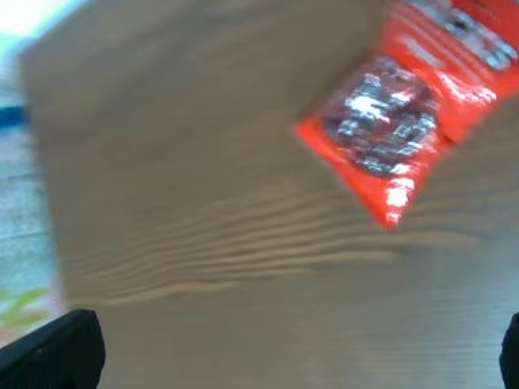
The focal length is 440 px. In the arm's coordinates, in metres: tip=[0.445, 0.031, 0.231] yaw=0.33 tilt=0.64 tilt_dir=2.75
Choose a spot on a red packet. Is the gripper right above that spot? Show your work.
Red packet: pixel (429, 79)
Going straight down, the gripper lands at: (462, 216)
Gap right in the picture ≈ -0.019 m
Gap up in the picture ≈ 0.090 m
Picture right, in the arm's axes = (cos(yaw), sin(yaw)) = (cos(0.33), sin(0.33)) = (0.946, 0.324)
Picture up, in the arm's axes = (-sin(yaw), cos(yaw)) = (-0.324, 0.946)
Move = gap right × picture right + gap up × picture up = -0.019 × (0.946, 0.324) + 0.090 × (-0.324, 0.946) = (-0.047, 0.079) m
Target = tip + move = (0.445, 0.031) + (-0.047, 0.079) = (0.398, 0.110) m
Distance to move = √((-0.047)² + 0.079²) = 0.092 m
Lined up (within 0.02 m)? 0.092 ≥ 0.02, so no
